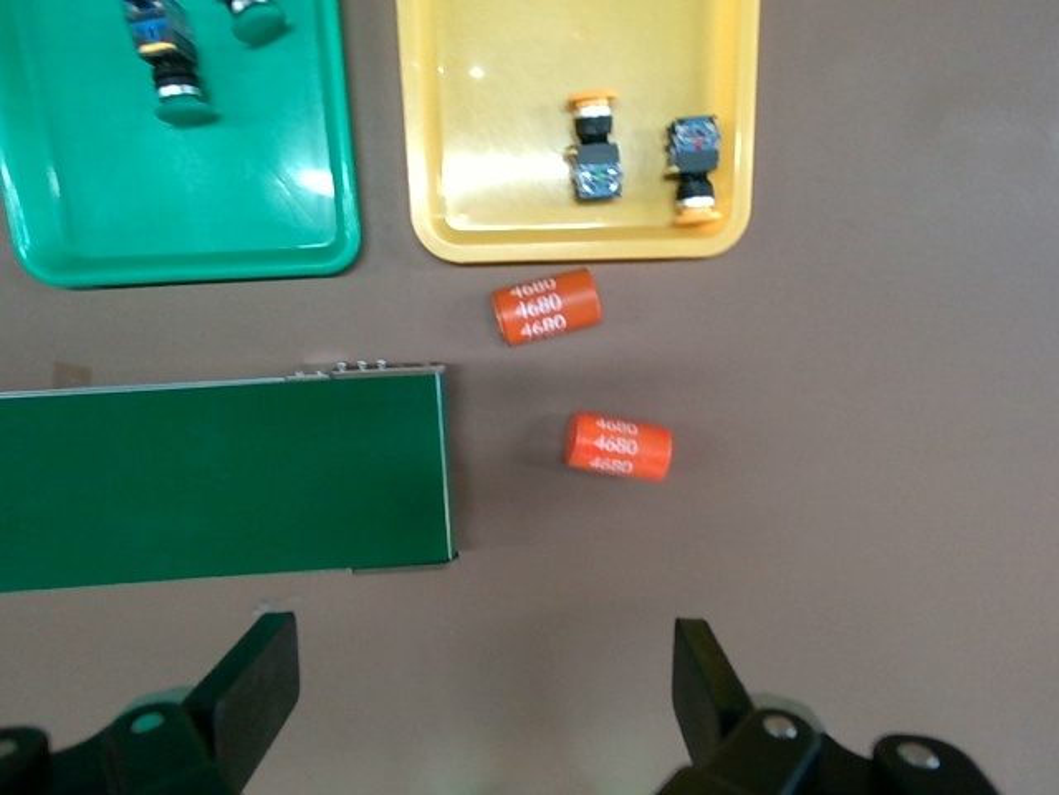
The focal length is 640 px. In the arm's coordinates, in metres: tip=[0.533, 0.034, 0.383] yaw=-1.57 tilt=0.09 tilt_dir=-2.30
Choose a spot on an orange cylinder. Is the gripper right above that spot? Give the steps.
Orange cylinder: at (553, 305)
Spot straight below the gripper: (484, 390)
Gap right in the image ~ 0.054 m
Gap up in the image ~ 0.072 m
Image right, in the arm's axes = (cos(yaw), sin(yaw)) = (cos(-1.57), sin(-1.57)) = (0.001, -1.000)
Image up, in the arm's axes = (-sin(yaw), cos(yaw)) = (1.000, 0.001)
Move = gap right * image right + gap up * image up = 0.054 * (0.001, -1.000) + 0.072 * (1.000, 0.001) = (0.072, -0.054) m
Target = tip + move = (0.533, 0.034) + (0.072, -0.054) = (0.605, -0.020) m
Distance to move = sqrt(0.072**2 + (-0.054)**2) = 0.090 m
Lined up (within 0.02 m)? 0.090 >= 0.02, so no
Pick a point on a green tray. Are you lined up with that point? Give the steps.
Green tray: at (303, 472)
Spot straight below the gripper: (484, 390)
Gap right in the image ~ -0.137 m
Gap up in the image ~ -0.048 m
Image right, in the arm's axes = (cos(yaw), sin(yaw)) = (cos(-1.57), sin(-1.57)) = (0.001, -1.000)
Image up, in the arm's axes = (-sin(yaw), cos(yaw)) = (1.000, 0.001)
Move = gap right * image right + gap up * image up = -0.137 * (0.001, -1.000) + (-0.048) * (1.000, 0.001) = (-0.048, 0.137) m
Target = tip + move = (0.533, 0.034) + (-0.048, 0.137) = (0.485, 0.171) m
Distance to move = sqrt((-0.048)**2 + 0.137**2) = 0.145 m
Lined up (within 0.02 m)? 0.145 >= 0.02, so no
